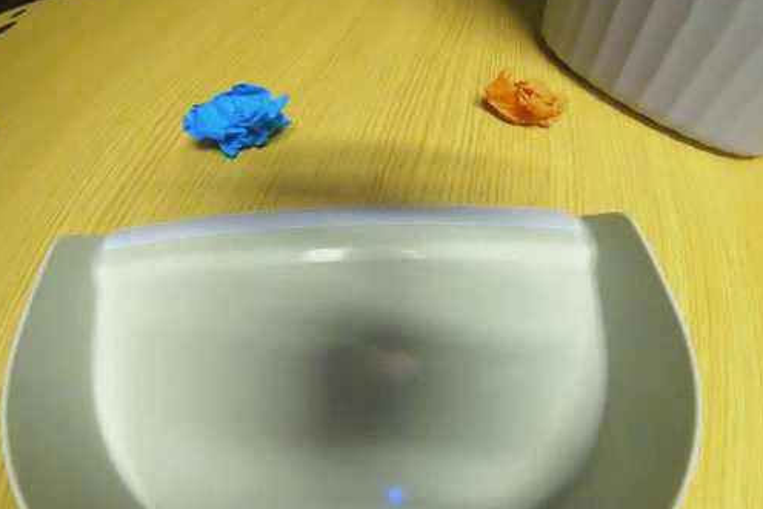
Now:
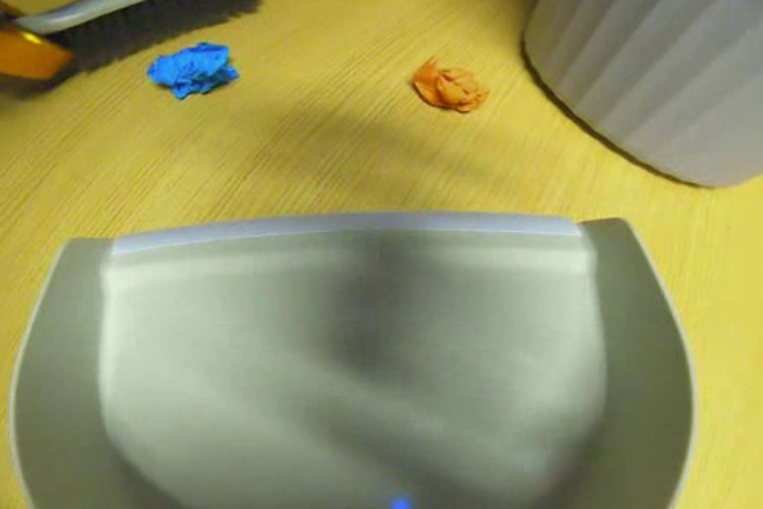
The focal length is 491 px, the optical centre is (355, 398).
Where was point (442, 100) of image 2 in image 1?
[526, 116]
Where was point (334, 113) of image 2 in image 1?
[423, 144]
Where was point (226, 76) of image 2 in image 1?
[281, 121]
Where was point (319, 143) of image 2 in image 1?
[427, 179]
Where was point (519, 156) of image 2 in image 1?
[615, 160]
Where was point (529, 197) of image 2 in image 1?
[646, 200]
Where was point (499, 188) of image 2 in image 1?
[618, 196]
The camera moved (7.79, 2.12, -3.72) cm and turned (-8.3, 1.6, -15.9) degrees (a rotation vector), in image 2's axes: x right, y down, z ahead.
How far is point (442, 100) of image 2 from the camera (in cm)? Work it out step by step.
Match in image 1: (526, 116)
Lens distortion: too large to triangulate
Depth by eye: about 21.7 cm
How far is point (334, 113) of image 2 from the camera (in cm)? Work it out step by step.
Match in image 1: (423, 144)
Lens distortion: too large to triangulate
Depth by eye: about 22.0 cm
